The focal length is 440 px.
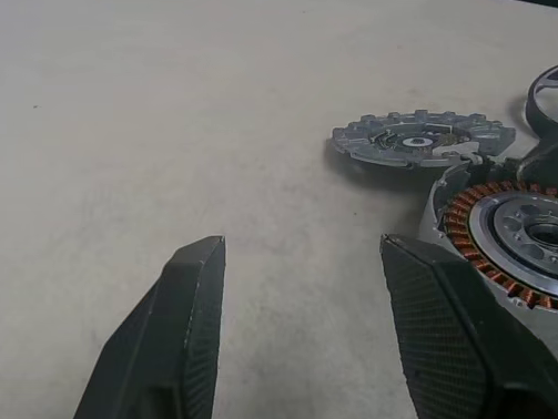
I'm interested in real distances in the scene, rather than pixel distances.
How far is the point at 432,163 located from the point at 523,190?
3.8 cm

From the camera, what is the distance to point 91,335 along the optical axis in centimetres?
14.6

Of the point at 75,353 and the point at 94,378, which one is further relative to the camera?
the point at 75,353

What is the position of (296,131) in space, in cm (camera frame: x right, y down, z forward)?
(1.0, -4.6, 25.9)

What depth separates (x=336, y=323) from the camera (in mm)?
156

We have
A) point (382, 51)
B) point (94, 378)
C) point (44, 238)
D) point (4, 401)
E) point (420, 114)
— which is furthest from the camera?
point (382, 51)

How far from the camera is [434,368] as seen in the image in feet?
0.248

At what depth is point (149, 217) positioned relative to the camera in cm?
19.5

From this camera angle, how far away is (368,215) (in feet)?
0.664

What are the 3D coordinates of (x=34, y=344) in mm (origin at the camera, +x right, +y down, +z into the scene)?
(-82, 45, 142)

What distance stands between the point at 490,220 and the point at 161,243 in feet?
0.433

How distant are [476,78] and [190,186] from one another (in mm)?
235

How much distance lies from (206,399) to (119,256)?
4.50 inches

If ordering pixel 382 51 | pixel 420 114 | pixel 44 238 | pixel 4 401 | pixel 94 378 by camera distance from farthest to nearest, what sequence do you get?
pixel 382 51 > pixel 420 114 > pixel 44 238 > pixel 4 401 > pixel 94 378

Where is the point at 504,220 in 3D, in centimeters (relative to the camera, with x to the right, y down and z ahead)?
(8.6, 0.4, 17.1)

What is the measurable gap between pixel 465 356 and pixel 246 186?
159 mm

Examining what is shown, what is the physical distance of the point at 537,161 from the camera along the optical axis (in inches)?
7.33

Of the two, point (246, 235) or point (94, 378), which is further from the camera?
point (246, 235)

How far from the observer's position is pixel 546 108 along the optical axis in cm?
27.8

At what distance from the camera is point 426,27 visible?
0.426 m

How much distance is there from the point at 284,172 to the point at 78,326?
0.122 m

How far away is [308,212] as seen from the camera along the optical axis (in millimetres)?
203
